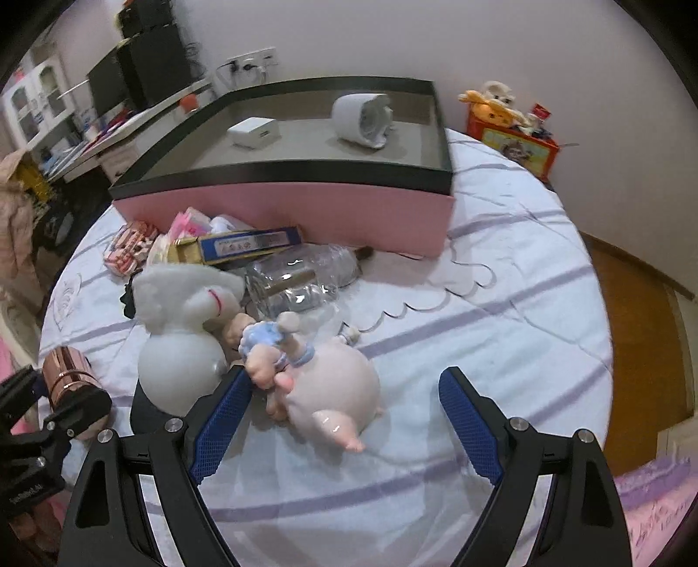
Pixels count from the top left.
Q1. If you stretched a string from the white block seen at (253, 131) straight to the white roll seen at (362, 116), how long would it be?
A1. Approximately 0.120 metres

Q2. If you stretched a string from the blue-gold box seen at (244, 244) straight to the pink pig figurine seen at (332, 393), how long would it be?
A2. Approximately 0.092 metres

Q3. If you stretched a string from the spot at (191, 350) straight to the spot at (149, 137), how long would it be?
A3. Approximately 1.112 metres

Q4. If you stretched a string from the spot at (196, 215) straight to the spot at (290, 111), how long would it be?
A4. Approximately 0.258 metres

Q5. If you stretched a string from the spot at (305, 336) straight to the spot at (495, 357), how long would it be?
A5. Approximately 0.100 metres

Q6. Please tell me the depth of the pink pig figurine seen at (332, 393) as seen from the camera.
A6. Approximately 0.088 metres

